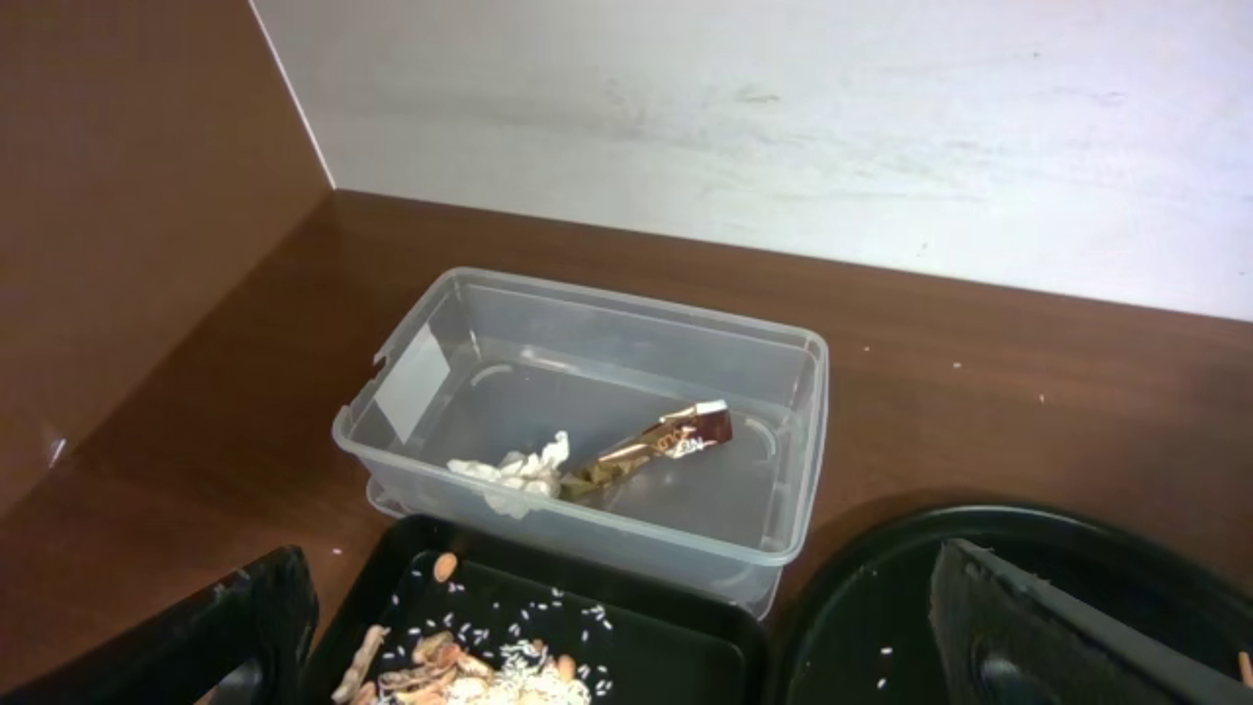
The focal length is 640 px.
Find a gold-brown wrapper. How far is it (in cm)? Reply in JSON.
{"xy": [690, 429], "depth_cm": 49.9}
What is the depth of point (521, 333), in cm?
56.8
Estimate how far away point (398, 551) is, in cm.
45.2
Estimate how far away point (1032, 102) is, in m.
0.513
